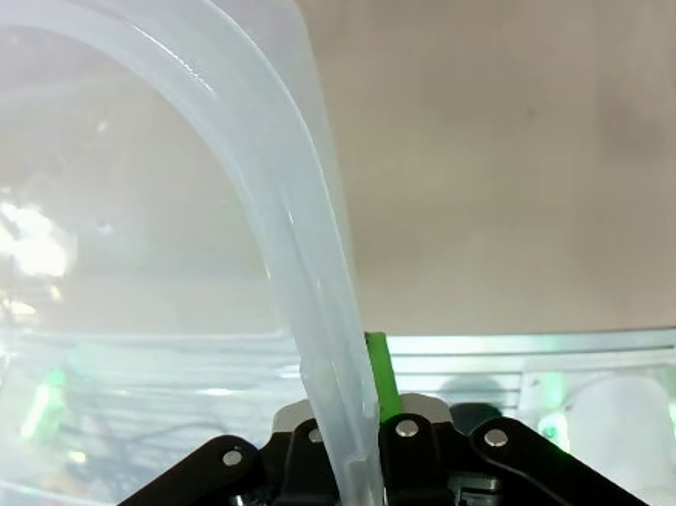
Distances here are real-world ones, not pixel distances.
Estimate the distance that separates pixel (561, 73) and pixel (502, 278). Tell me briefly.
The distance of pixel (561, 73) from pixel (502, 278) is about 5.4 inches.
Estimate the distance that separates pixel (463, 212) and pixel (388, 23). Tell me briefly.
The distance of pixel (463, 212) from pixel (388, 23) is about 4.6 inches.
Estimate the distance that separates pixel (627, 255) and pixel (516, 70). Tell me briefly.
The distance of pixel (627, 255) from pixel (516, 70) is about 5.7 inches.
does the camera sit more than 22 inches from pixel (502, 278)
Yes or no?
no
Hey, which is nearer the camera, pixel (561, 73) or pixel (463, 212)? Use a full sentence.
Looking at pixel (561, 73) and pixel (463, 212), what sits nearer the lens is pixel (561, 73).
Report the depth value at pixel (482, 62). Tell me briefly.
Pixel (482, 62) lies at roughly 10.6 inches from the camera.
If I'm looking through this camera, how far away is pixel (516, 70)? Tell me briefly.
The camera sees pixel (516, 70) at a depth of 10.5 inches.
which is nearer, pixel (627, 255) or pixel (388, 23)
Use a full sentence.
For pixel (627, 255) versus pixel (388, 23), closer to the camera is pixel (388, 23).
